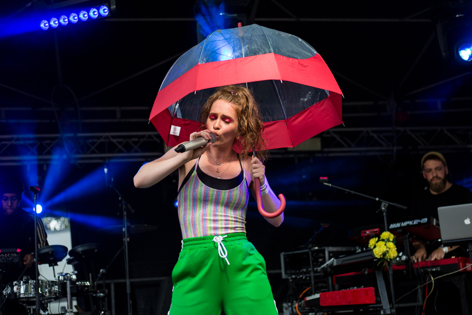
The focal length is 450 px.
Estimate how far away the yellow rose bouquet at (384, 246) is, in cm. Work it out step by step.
Edge pixels: (382, 232), (394, 257)
Physical size ~ 27.8 cm
Size in the image = sqrt((394 - 382)**2 + (257 - 232)**2) = 28 px
Distance from the camera = focal length * physical size / size in the image = 450 * 27.8 / 28 = 446.8 cm
